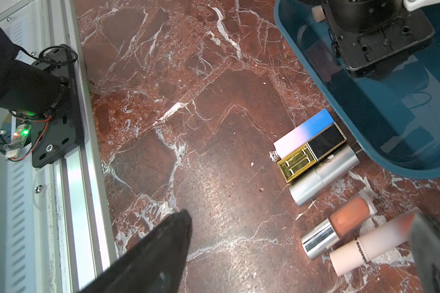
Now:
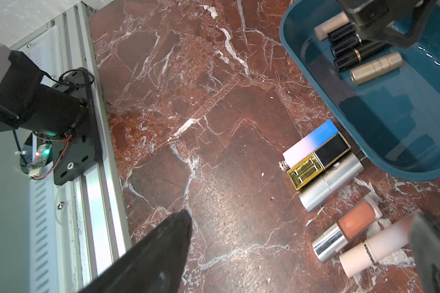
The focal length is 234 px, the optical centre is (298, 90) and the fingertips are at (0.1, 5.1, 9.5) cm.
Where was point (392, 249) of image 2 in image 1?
[386, 248]
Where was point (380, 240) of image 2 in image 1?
[374, 238]
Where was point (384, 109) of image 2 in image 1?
[383, 100]
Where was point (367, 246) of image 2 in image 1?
[360, 244]
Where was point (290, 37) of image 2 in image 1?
[286, 20]
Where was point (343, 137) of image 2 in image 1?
[339, 128]
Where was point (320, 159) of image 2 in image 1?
[313, 151]
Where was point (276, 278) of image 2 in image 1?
[262, 273]
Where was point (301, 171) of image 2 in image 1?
[292, 163]
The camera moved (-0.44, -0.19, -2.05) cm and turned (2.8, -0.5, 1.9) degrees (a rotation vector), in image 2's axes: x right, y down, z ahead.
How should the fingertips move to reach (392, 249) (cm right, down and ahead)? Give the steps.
Match in image 1: (386, 248)
Lens distortion: small
Without the rotation = (386, 248) rotated by (-2.8, 0.5, -1.9) degrees = (397, 263)
Shift in y = 263 − 249 = 14 px
Pixels from centre = 263 − 90 = 173 px
Depth = (focal length × move down − pixels from centre × move ahead) / shift = (234 × (-0.19) − 173 × (-2.05)) / 14 = (-44.46 − (-354.65)) / 14 = 310.19 / 14 = 22.2 cm
Right of the camera ≈ 8.9 cm
Down from the camera ≈ 14.2 cm
Offset = (right, down, depth) − fingertips = (8.9, 14.2, 22.2) − (0.1, 5.1, 9.5) = (8.8, 9.1, 12.7) cm
Between the fingers? no
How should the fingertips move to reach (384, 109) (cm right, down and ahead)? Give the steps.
Match in image 1: (383, 100)
Lens distortion: small
Without the rotation = (383, 100) rotated by (-2.8, 0.5, -1.9) degrees = (386, 109)
Shift in x = 386 − 384 = 2 px, too small to triangulate
Depth by eye ≈ 28.9 cm
Right of the camera ≈ 10.7 cm
Down from the camera ≈ 2.2 cm
Offset = (right, down, depth) − fingertips = (10.7, 2.2, 28.9) − (0.1, 5.1, 9.5) = (10.6, -2.9, 19.4) cm
Between the fingers? no
